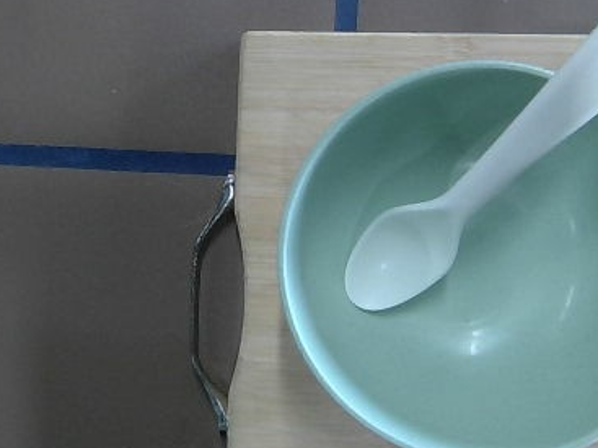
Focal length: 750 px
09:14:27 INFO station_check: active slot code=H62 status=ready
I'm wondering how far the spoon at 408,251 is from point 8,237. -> 185 millimetres
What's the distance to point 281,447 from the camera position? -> 337 millimetres
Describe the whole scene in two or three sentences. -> A pale green bowl with a white spoon in it sits on a light wooden board, and the bowl runs past the right edge of the photo. The board has a metal handle on its left side. It rests on a brownish-grey surface marked with blue stripes.
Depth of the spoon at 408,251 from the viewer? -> 297 millimetres
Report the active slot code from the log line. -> H62
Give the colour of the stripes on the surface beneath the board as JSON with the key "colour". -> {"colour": "blue"}
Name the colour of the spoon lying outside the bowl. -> The spoon is inside the bowl; it's white.
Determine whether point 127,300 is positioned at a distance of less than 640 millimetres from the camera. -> Yes
